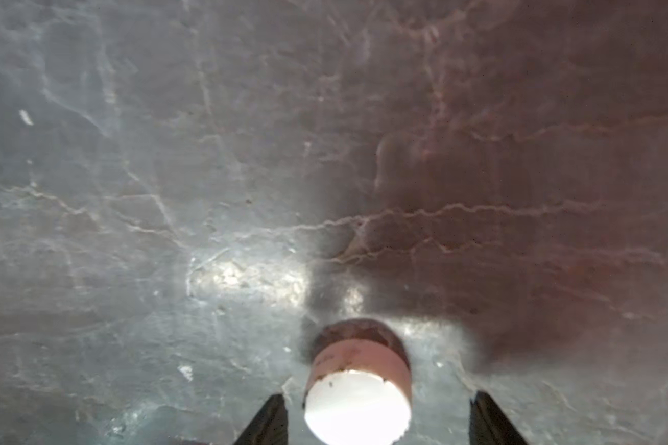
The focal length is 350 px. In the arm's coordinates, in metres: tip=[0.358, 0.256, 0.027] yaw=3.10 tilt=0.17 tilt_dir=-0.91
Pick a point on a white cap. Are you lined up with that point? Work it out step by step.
White cap: pixel (356, 416)
Spot straight below the gripper: (372, 406)
Gap right in the picture ≈ -0.005 m
Gap up in the picture ≈ -0.004 m
Picture right, in the arm's axes = (cos(yaw), sin(yaw)) = (cos(3.10), sin(3.10)) = (-0.999, 0.042)
Picture up, in the arm's axes = (-sin(yaw), cos(yaw)) = (-0.042, -0.999)
Move = gap right * picture right + gap up * picture up = -0.005 * (-0.999, 0.042) + (-0.004) * (-0.042, -0.999) = (0.005, 0.004) m
New position = tip + move = (0.358, 0.256) + (0.005, 0.004) = (0.363, 0.260) m
Length of the move = sqrt(0.005^2 + 0.004^2) = 0.006 m
Lined up (within 0.02 m)? 0.006 < 0.02, so yes
